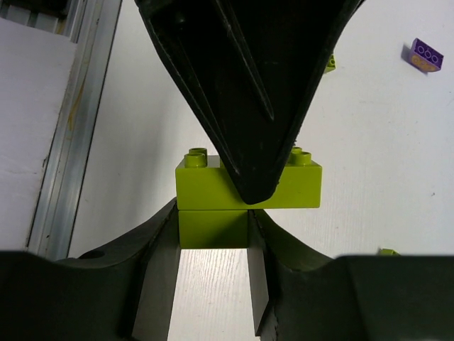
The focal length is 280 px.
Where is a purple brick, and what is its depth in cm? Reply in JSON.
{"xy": [424, 57], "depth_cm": 47.9}
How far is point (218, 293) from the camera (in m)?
0.341
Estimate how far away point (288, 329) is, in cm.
6.1
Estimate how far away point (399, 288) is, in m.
0.031
